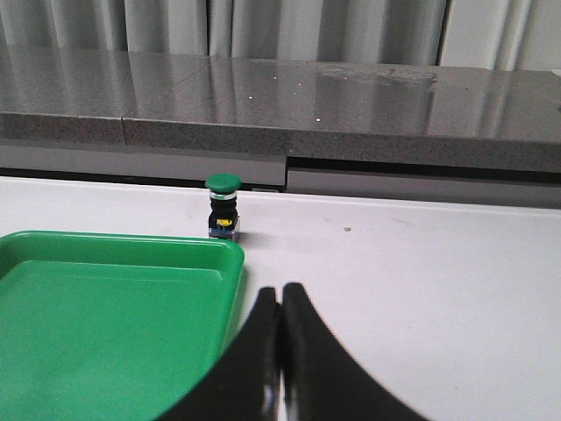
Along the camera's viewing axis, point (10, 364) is 0.335 m out.
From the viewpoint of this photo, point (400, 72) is 0.999 m away.
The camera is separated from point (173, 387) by 0.321 m.
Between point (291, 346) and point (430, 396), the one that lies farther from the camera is point (430, 396).
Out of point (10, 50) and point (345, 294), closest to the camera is point (345, 294).
